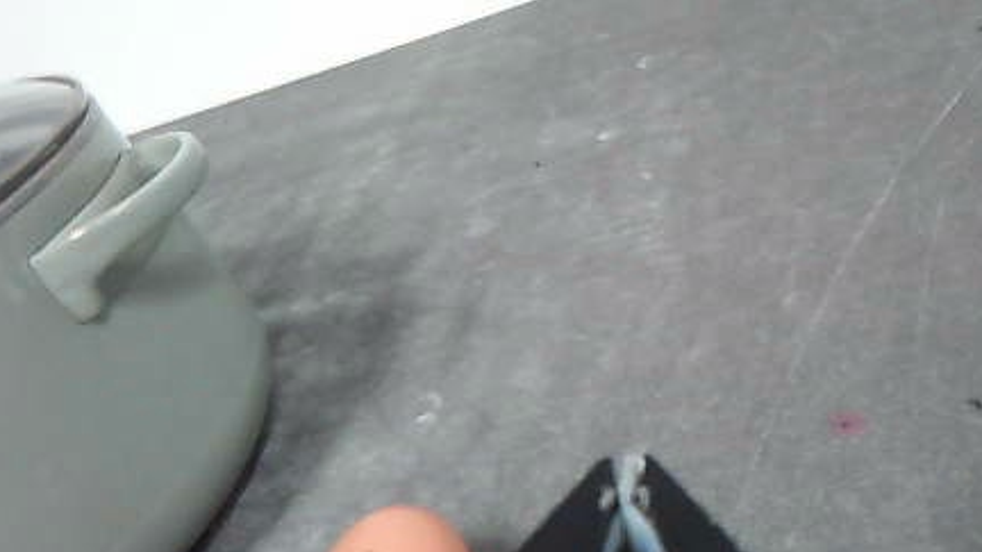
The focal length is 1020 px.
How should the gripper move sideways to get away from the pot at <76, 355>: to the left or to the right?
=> right
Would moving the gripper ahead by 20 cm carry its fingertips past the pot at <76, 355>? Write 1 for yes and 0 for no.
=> 1
